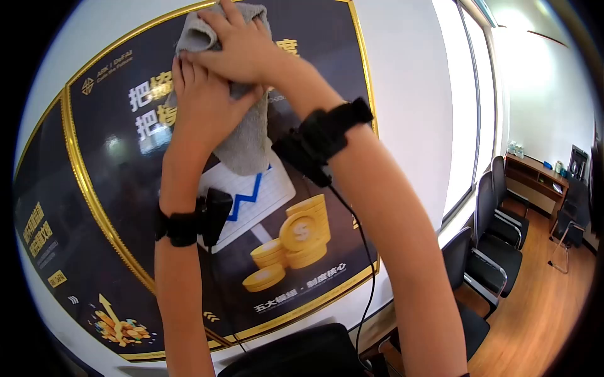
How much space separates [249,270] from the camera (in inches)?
12.38

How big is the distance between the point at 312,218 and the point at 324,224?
0.030m

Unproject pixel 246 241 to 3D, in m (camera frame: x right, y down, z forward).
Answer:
(-0.099, 0.081, 0.295)

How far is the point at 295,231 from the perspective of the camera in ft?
1.092

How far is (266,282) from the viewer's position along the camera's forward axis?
13.26 inches

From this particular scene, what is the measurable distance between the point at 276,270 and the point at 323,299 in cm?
20.5

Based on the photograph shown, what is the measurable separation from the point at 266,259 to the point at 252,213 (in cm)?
9.6

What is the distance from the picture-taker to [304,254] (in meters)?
0.358

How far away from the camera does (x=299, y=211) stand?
0.318 meters

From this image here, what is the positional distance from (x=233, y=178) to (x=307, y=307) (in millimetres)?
391

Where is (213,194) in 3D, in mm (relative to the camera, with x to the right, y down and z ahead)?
(-113, 4, 213)

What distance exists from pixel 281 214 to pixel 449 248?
666 millimetres

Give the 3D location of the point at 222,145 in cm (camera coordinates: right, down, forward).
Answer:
(-10.3, -5.5, 21.2)

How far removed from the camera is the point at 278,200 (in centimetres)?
29.6

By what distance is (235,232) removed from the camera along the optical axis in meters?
0.279

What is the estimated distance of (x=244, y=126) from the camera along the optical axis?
212 millimetres

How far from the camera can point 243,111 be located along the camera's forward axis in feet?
0.629
